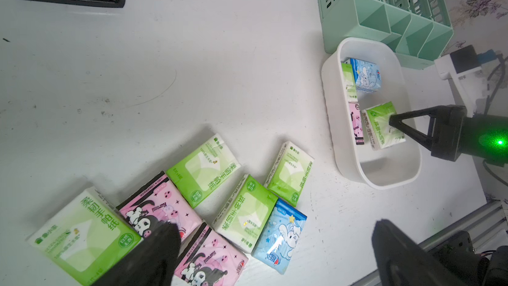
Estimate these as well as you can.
In end-effector coordinates, the vertical delta from the gripper's pointing axis to the blue pack near x=278, y=240 is 17 cm down.
The light green pack near x=86, y=238 sits 22 cm from the gripper's fingertips.
Taken left-right from the claw, the box near x=198, y=174 is located 10 cm left.
Looking down the gripper's axis, the fingertips are behind the box near x=198, y=174 by 13 cm.
